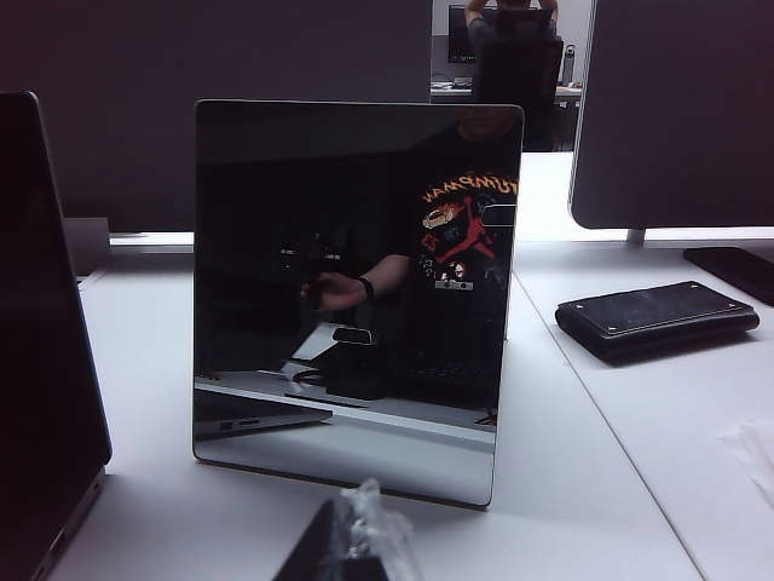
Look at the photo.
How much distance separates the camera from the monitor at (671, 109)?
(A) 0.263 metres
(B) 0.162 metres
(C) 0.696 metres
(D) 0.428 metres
(C)
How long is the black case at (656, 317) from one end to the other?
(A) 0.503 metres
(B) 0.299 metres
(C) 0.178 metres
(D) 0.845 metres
(C)
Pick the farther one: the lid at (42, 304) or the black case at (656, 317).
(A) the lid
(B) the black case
(B)
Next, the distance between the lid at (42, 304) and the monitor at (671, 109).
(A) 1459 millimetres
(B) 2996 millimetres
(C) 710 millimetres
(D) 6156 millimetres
(C)
